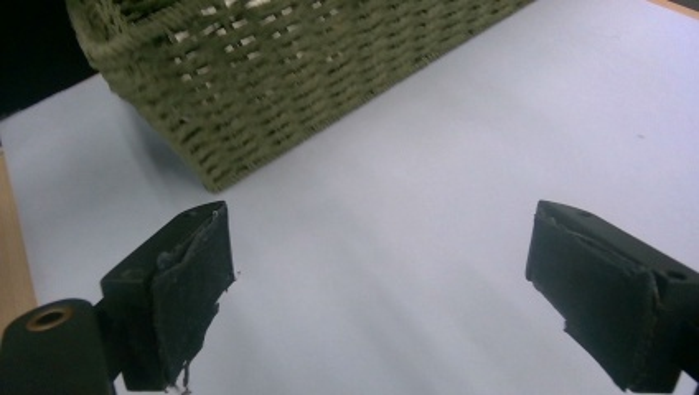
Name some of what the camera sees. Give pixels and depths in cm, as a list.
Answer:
- basket (314, 74): 22.7 cm

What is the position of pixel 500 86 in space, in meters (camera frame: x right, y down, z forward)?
(0.113, -0.083, 0.267)

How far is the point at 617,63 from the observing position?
0.865 feet

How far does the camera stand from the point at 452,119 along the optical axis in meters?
0.258

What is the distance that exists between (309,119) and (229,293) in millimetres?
125

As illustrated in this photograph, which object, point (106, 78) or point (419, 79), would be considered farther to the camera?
point (419, 79)

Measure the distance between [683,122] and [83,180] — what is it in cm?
42.3

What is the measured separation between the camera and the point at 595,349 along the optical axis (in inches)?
2.86

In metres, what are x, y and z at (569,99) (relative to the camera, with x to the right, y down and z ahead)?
(0.157, -0.069, 0.253)

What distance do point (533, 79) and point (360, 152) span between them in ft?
0.467

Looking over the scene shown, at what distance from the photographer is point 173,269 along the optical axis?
2.62 inches

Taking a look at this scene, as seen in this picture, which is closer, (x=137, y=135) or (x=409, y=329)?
(x=409, y=329)

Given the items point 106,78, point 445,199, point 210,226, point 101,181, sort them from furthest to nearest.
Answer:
point 101,181, point 445,199, point 106,78, point 210,226

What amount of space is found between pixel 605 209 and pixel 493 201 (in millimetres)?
63

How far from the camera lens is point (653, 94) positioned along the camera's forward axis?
24.6cm

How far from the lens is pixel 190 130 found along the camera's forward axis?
20.3 cm

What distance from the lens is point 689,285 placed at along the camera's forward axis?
58 mm

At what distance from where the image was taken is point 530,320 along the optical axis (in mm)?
186
